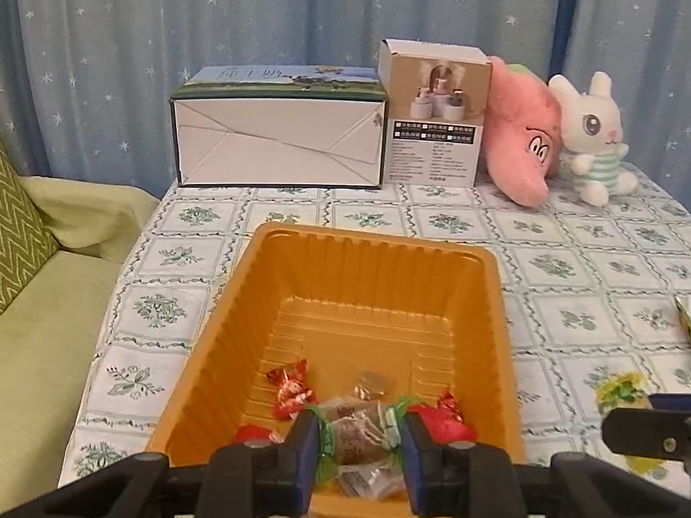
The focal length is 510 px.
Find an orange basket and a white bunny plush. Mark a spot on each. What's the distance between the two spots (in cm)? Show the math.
Orange basket: at (407, 310), depth ≈ 46.3 cm
White bunny plush: at (591, 127), depth ≈ 61.1 cm
Gap across the image ≈ 36.6 cm
Depth gap = 61.1 − 46.3 = 14.8 cm
Straight-line distance = √(gap across the image² + depth gap²) = √(36.6² + 14.8²) = 39.5 cm
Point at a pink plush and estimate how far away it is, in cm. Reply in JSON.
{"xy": [519, 143], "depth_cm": 64.5}
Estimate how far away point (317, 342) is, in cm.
42.8
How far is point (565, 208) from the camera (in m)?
0.661
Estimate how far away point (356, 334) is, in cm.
43.9
